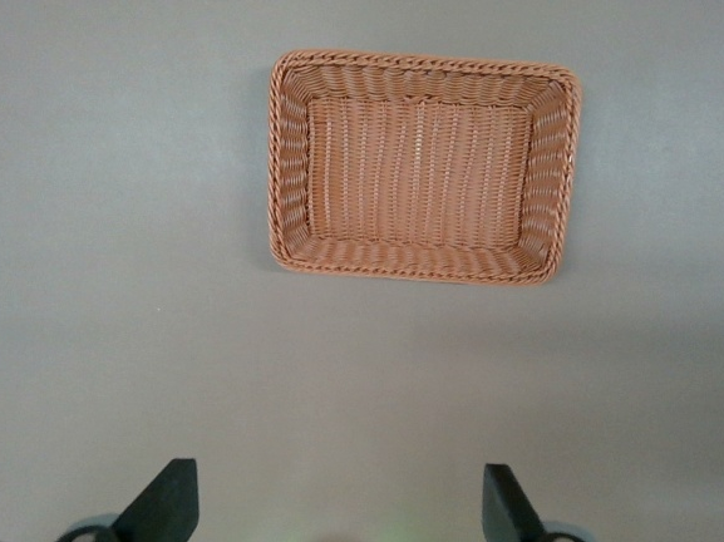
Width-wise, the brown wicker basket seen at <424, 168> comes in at 34 centimeters.
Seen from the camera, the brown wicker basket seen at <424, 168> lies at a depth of 61 centimeters.
